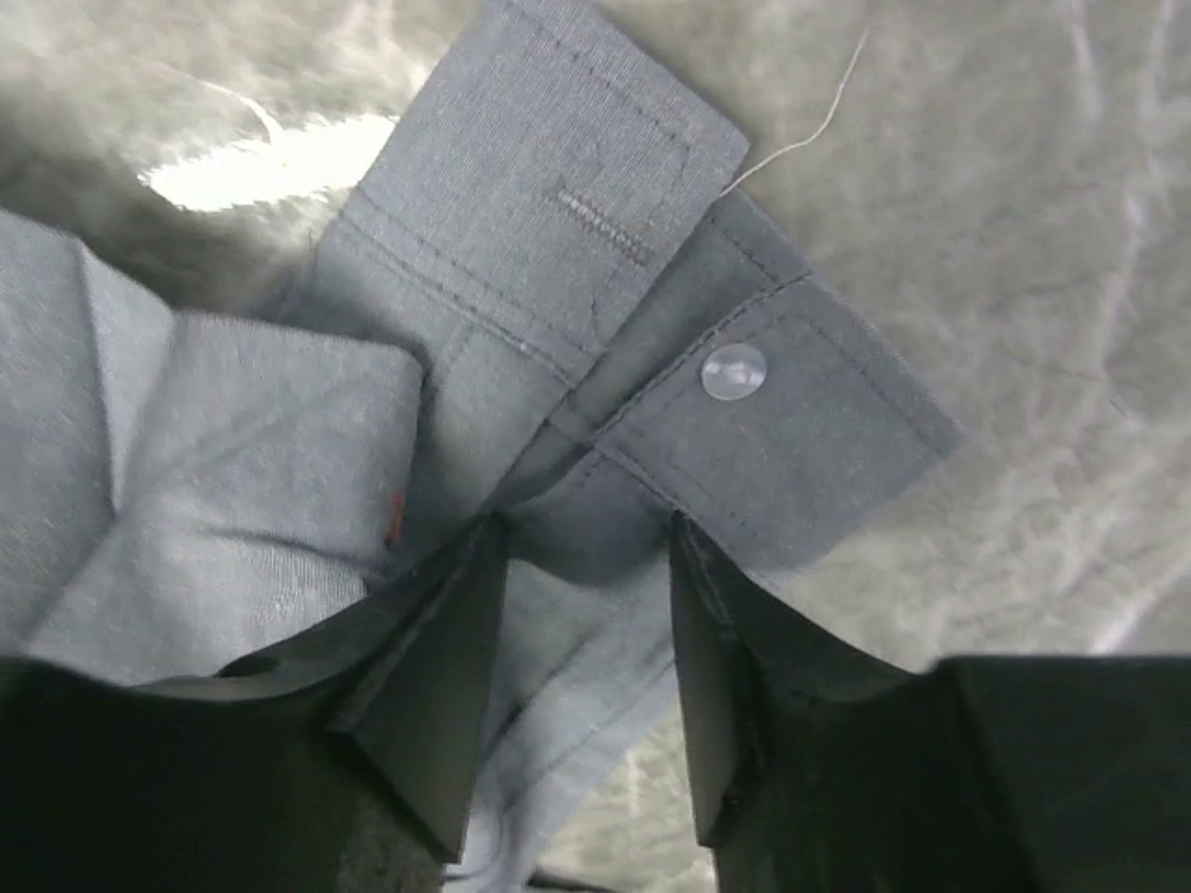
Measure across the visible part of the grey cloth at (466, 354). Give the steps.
True size: about 12.8 cm
Edges: (147, 676), (711, 108)
Size in pixels = sqrt((711 - 147)^2 + (676 - 108)^2) = 800 px
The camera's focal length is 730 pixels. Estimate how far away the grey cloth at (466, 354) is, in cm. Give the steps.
Distance = focal length * true size / size in pixels = 730 * 12.8 / 800 = 11.7 cm
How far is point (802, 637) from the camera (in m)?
0.084
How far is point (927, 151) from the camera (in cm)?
12.3
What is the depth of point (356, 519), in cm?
11.6
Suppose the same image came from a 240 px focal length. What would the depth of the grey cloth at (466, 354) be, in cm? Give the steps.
Distance = focal length * true size / size in pixels = 240 * 12.8 / 800 = 3.8 cm
